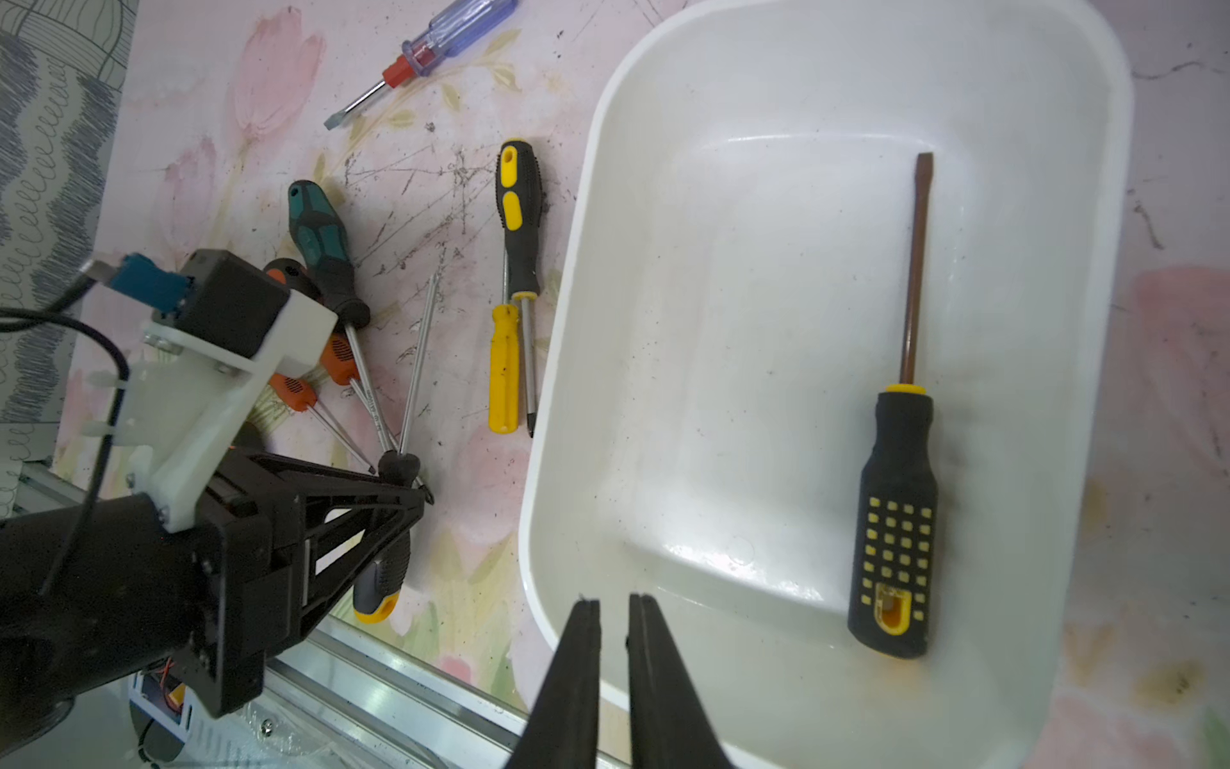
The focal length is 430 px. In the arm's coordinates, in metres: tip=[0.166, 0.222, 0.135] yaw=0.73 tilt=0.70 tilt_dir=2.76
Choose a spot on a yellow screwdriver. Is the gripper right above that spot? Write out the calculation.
Yellow screwdriver: at (504, 373)
Going straight down, the gripper lands at: (699, 527)
Offset right in the image ≈ -0.104 m
Offset up in the image ≈ 0.073 m
Image right, in the arm's axes = (cos(yaw), sin(yaw)) = (cos(0.73), sin(0.73)) = (0.745, 0.667)
Image up, in the arm's axes = (-sin(yaw), cos(yaw)) = (-0.667, 0.745)
Move = offset right × image right + offset up × image up = -0.104 × (0.745, 0.667) + 0.073 × (-0.667, 0.745) = (-0.126, -0.015) m
Goal = tip + move = (0.166, 0.222) + (-0.126, -0.015) = (0.040, 0.207) m
Distance to move = √((-0.126)² + (-0.015)²) = 0.127 m
Lined up (within 0.02 m)? 0.127 ≥ 0.02, so no
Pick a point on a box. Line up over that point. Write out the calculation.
Box: at (744, 385)
Going straight down, the gripper lands at: (699, 527)
Offset right in the image ≈ 0.023 m
Offset up in the image ≈ 0.064 m
Image right, in the arm's axes = (cos(yaw), sin(yaw)) = (cos(0.73), sin(0.73)) = (0.745, 0.667)
Image up, in the arm's axes = (-sin(yaw), cos(yaw)) = (-0.667, 0.745)
Move = offset right × image right + offset up × image up = 0.023 × (0.745, 0.667) + 0.064 × (-0.667, 0.745) = (-0.026, 0.063) m
Goal = tip + move = (0.166, 0.222) + (-0.026, 0.063) = (0.140, 0.285) m
Distance to move = √((-0.026)² + 0.063²) = 0.068 m
Lined up before moving (within 0.02 m)? 0.068 ≥ 0.02, so no
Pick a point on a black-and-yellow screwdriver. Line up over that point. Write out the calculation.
Black-and-yellow screwdriver: at (520, 225)
Going straight down, the gripper lands at: (699, 527)
Offset right in the image ≈ -0.093 m
Offset up in the image ≈ 0.150 m
Image right, in the arm's axes = (cos(yaw), sin(yaw)) = (cos(0.73), sin(0.73)) = (0.745, 0.667)
Image up, in the arm's axes = (-sin(yaw), cos(yaw)) = (-0.667, 0.745)
Move = offset right × image right + offset up × image up = -0.093 × (0.745, 0.667) + 0.150 × (-0.667, 0.745) = (-0.169, 0.050) m
Goal = tip + move = (0.166, 0.222) + (-0.169, 0.050) = (-0.003, 0.272) m
Distance to move = √((-0.169)² + 0.050²) = 0.176 m
Lined up before moving (within 0.02 m)? 0.176 ≥ 0.02, so no
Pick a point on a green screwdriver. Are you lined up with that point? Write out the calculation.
Green screwdriver: at (318, 238)
Going straight down, the gripper lands at: (699, 527)
Offset right in the image ≈ -0.244 m
Offset up in the image ≈ 0.164 m
Image right, in the arm's axes = (cos(yaw), sin(yaw)) = (cos(0.73), sin(0.73)) = (0.745, 0.667)
Image up, in the arm's axes = (-sin(yaw), cos(yaw)) = (-0.667, 0.745)
Move = offset right × image right + offset up × image up = -0.244 × (0.745, 0.667) + 0.164 × (-0.667, 0.745) = (-0.291, -0.041) m
Goal = tip + move = (0.166, 0.222) + (-0.291, -0.041) = (-0.125, 0.181) m
Distance to move = √((-0.291)² + (-0.041)²) = 0.294 m
Lined up (within 0.02 m)? 0.294 ≥ 0.02, so no
